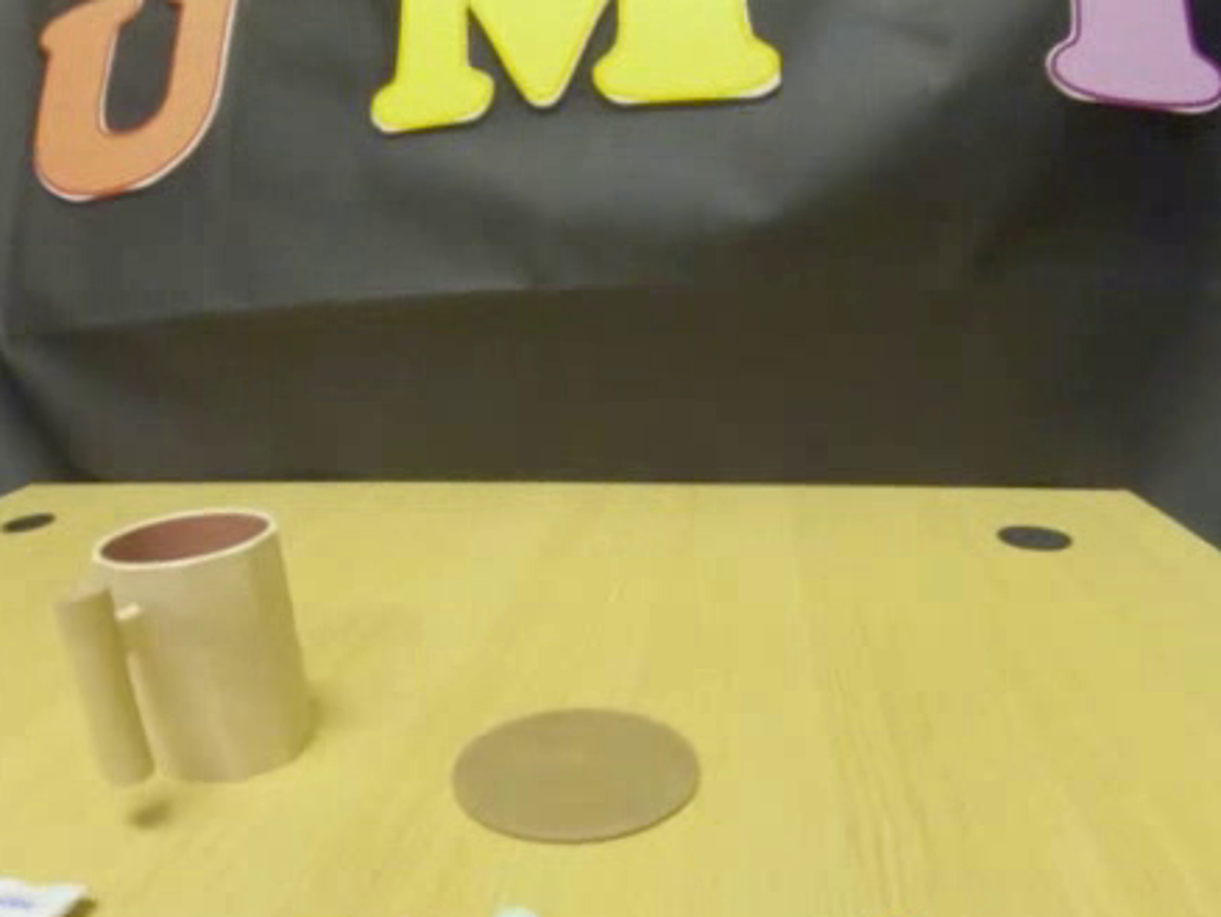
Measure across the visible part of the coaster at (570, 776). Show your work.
Physical span ≈ 9.1 cm
Edge pixels: (452, 776), (698, 776)
Span in the image = 698 - 452 = 246 px
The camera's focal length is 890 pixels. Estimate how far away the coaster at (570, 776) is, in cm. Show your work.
Depth = focal length · physical span / span in the image = 890 · 9.1 / 246 = 32.9 cm
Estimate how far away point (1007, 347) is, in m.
0.633
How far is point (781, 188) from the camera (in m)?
0.615
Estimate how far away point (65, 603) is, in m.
0.245
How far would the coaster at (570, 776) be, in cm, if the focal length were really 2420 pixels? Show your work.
Depth = focal length · physical span / span in the image = 2420 · 9.1 / 246 = 89.5 cm
